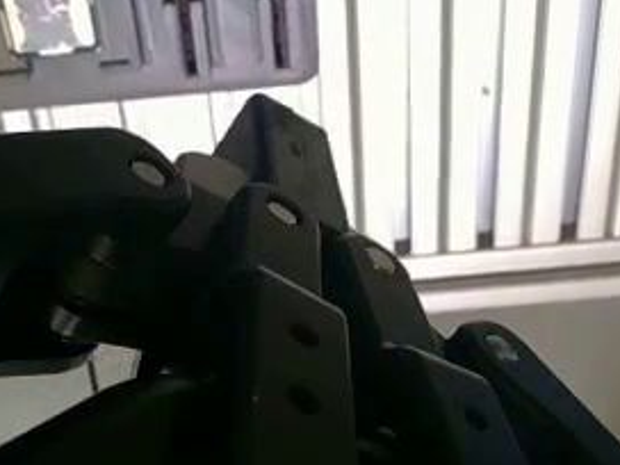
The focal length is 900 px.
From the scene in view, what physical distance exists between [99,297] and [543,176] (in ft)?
1.125

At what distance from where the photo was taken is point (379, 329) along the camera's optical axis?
10.9 centimetres

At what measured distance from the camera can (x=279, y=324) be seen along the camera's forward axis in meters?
0.092

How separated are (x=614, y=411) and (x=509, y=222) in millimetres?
154

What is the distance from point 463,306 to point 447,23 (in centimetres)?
14.8

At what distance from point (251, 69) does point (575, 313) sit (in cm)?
22.0

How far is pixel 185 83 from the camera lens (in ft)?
1.214

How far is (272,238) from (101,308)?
2.2cm

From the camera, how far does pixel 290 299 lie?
0.097m

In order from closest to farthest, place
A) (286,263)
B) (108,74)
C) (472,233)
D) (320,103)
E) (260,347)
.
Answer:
(260,347)
(286,263)
(108,74)
(320,103)
(472,233)

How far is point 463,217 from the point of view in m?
0.429

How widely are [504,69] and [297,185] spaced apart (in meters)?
0.274

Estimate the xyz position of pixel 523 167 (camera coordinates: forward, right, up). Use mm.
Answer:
(417, 96, 30)

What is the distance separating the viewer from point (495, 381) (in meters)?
0.113

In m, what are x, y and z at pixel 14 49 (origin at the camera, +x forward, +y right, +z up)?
(0.348, -0.118, 0.073)

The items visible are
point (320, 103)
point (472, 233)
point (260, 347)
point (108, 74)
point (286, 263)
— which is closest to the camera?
point (260, 347)

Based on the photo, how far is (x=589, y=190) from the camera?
1.397 ft

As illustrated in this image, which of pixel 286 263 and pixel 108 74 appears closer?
pixel 286 263

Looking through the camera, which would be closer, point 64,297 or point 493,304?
point 64,297

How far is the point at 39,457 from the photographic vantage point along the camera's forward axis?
7.2cm

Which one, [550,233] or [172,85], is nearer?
[172,85]

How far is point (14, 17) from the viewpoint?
1.112 ft

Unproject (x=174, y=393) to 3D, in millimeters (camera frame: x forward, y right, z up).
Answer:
(85, -13, -15)
